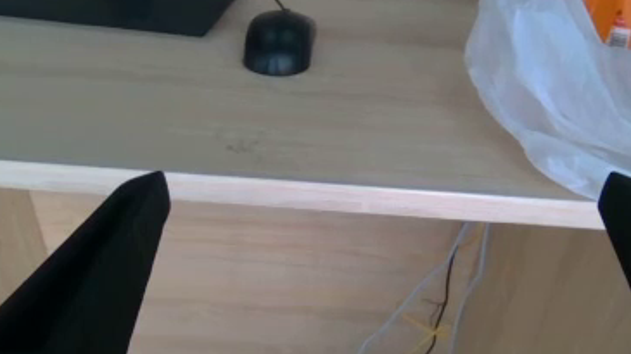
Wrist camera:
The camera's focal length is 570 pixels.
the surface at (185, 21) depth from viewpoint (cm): 48.3
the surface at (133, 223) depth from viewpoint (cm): 11.0
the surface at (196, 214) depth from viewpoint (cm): 92.8
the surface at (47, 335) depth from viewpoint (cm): 8.5
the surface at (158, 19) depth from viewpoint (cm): 48.2
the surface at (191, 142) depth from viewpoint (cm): 33.9
